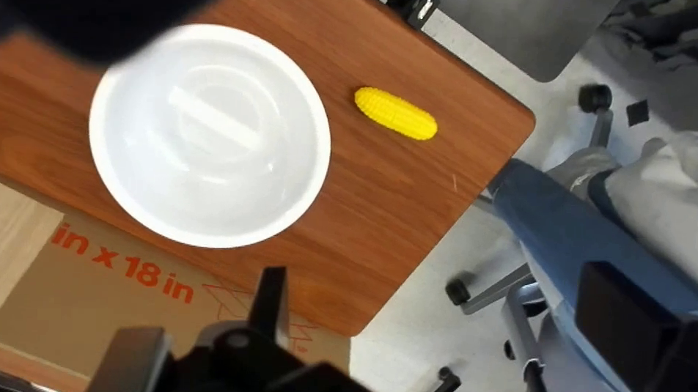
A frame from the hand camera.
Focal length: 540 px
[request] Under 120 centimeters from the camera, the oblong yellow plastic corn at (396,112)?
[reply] Yes.
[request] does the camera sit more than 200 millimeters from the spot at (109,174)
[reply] Yes.
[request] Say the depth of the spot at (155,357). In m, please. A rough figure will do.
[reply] 0.10 meters.
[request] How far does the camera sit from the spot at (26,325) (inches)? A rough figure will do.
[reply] 18 inches.
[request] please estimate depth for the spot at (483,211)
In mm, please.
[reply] 1529 millimeters.
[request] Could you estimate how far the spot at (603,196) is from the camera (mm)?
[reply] 1065 millimeters.
